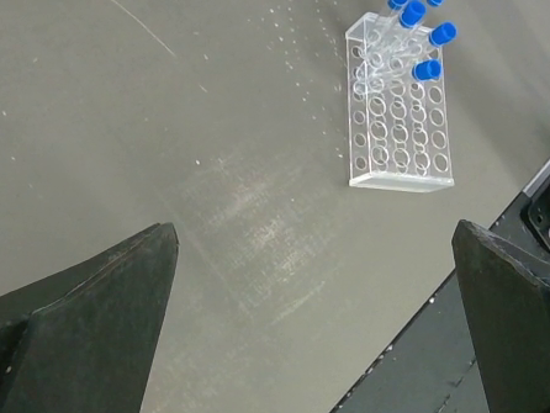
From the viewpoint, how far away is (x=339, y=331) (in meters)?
0.350

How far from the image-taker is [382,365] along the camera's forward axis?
35.6cm

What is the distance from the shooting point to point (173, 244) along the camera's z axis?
152 millimetres

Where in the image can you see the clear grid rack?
(400, 130)

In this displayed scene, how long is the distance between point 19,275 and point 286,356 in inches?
6.77

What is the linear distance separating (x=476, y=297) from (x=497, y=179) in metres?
0.342

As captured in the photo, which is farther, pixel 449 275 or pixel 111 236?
pixel 449 275

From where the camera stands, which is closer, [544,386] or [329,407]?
[544,386]

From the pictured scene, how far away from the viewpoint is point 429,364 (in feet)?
1.214

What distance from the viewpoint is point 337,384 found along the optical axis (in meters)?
0.343

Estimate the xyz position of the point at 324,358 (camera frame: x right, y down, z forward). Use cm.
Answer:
(3.6, 10.6, 34.3)

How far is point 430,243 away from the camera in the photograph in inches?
15.37

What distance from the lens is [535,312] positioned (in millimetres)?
91

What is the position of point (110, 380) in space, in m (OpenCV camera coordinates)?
(-0.035, 0.038, 0.109)

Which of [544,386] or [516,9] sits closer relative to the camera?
[544,386]

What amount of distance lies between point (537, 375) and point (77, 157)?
0.281m

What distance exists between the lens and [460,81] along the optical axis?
432 millimetres

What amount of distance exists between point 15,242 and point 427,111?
0.297 m
